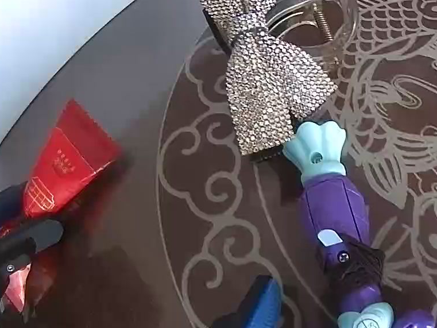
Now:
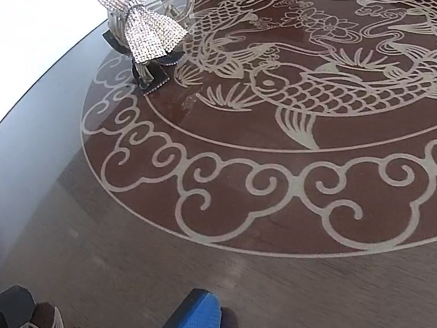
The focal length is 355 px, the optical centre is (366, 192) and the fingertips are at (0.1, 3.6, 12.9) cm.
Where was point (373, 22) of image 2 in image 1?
out of view
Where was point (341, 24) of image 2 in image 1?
out of view
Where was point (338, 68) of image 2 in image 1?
out of view
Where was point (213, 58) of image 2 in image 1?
[367, 132]
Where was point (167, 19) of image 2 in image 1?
[301, 56]
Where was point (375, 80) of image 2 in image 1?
out of view
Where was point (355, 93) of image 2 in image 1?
out of view
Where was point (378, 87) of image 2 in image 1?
out of view
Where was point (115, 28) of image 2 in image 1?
[218, 39]
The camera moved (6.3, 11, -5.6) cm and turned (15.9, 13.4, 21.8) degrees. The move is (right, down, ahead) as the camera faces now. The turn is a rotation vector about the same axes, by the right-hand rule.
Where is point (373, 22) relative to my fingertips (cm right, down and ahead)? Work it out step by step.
Same point in image 1: out of view, so can't triangulate
Depth by eye ≈ 22.5 cm
Right of the camera ≈ 0.5 cm
Down from the camera ≈ -11.7 cm
Offset = (right, down, depth) - fingertips = (0.5, -11.7, 22.5) - (0.1, 3.6, 12.9) = (0.4, -15.3, 9.6) cm
Is that point where the fingertips would close? no
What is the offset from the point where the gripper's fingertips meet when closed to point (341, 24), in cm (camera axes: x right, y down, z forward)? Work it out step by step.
Same point in image 1: out of view, so can't triangulate
Depth by eye ≈ 22.3 cm
Right of the camera ≈ -1.7 cm
Down from the camera ≈ -11.4 cm
Offset = (right, down, depth) - fingertips = (-1.7, -11.4, 22.3) - (0.1, 3.6, 12.9) = (-1.8, -15.0, 9.4) cm
Is that point where the fingertips would close? no
